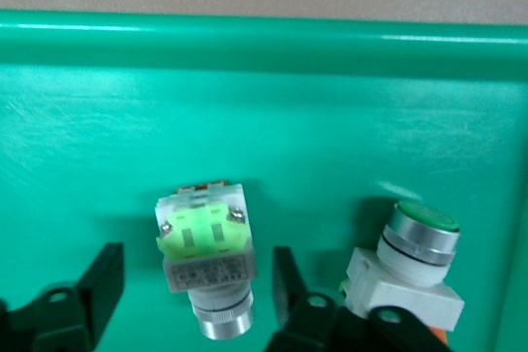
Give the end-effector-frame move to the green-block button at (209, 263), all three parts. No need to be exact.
right: 6 millimeters, up: 13 millimeters, back: 16 millimeters
